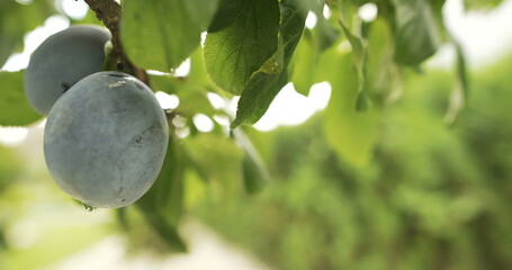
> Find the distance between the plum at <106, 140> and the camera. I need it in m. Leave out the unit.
0.234
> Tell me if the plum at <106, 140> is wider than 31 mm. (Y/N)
Y
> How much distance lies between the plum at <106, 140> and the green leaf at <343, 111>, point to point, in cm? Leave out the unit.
17.6
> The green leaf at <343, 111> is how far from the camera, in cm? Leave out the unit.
38.5
